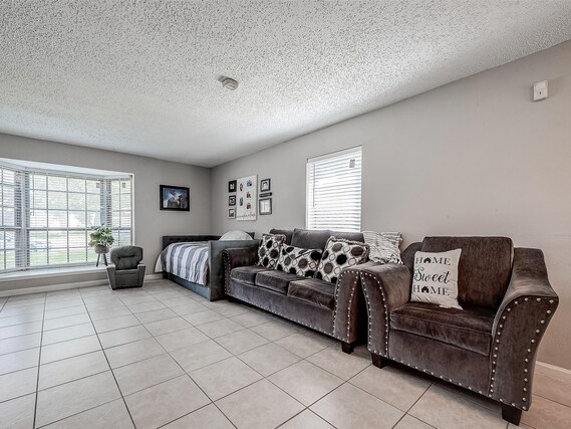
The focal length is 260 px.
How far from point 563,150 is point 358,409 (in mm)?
2302

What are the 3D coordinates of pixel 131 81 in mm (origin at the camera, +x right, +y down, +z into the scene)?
(-1449, -1244, 2389)

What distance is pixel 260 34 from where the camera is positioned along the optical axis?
1.85 metres

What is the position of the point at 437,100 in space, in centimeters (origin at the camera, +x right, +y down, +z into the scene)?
(148, -111, 264)

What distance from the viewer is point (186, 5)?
157 centimetres

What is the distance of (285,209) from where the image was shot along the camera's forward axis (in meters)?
4.23

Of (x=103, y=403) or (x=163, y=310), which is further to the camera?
(x=163, y=310)

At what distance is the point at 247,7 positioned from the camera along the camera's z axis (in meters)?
1.61

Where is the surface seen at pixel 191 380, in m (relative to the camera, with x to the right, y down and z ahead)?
(-0.66, 1.15, 1.78)

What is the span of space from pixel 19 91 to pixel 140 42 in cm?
173

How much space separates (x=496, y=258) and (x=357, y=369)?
1.34 metres

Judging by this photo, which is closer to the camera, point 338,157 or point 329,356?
point 329,356

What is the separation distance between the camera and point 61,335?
95.9 inches

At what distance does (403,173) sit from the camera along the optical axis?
285 cm

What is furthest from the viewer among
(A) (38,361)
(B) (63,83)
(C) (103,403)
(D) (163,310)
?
(D) (163,310)

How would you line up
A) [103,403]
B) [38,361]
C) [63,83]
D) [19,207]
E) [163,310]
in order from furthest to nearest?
[19,207]
[163,310]
[63,83]
[38,361]
[103,403]

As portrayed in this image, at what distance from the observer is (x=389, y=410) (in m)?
1.56

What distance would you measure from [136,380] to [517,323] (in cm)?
235

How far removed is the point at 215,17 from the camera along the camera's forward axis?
5.51ft

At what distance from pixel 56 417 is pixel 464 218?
3.25m

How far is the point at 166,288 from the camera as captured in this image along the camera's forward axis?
172 inches

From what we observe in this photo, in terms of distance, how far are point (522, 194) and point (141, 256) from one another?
17.0ft

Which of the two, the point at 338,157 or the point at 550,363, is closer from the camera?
the point at 550,363
